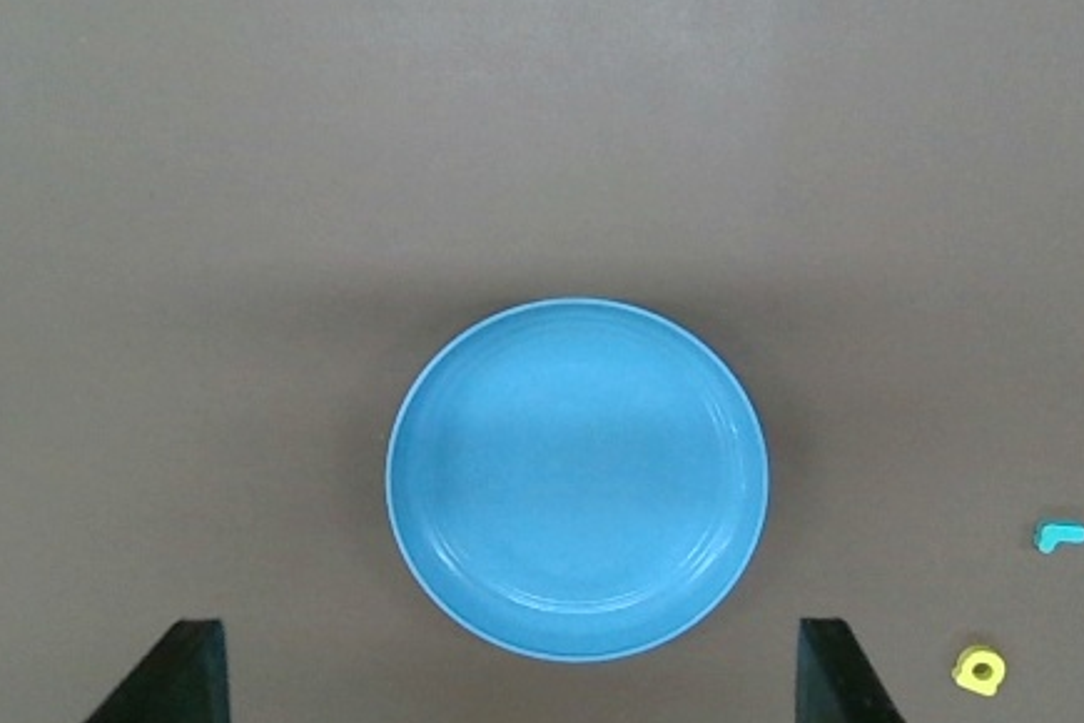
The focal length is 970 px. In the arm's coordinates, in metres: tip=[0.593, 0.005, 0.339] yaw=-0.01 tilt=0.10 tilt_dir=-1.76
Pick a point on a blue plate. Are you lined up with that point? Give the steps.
Blue plate: pixel (576, 477)
Spot straight below the gripper: (567, 273)
Error right in the picture ≈ 0.002 m
Error up in the picture ≈ -0.111 m
Picture right, in the arm's axes = (cos(yaw), sin(yaw)) = (cos(-0.01), sin(-0.01)) = (1.000, -0.010)
Picture up, in the arm's axes = (-sin(yaw), cos(yaw)) = (0.010, 1.000)
Move = error right · picture right + error up · picture up = 0.002 · (1.000, -0.010) + (-0.111) · (0.010, 1.000) = (0.001, -0.111) m
Goal = tip + move = (0.593, 0.005) + (0.001, -0.111) = (0.594, -0.106) m
Length of the move = √(0.001² + (-0.111)²) = 0.111 m
Lined up (within 0.02 m)? 0.111 ≥ 0.02, so no
